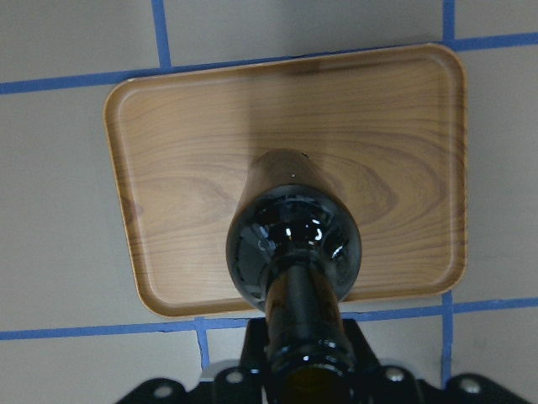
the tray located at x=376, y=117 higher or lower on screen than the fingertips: higher
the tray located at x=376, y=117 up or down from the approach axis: up
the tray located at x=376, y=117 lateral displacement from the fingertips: 8 centimeters right
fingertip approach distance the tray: 19 centimeters
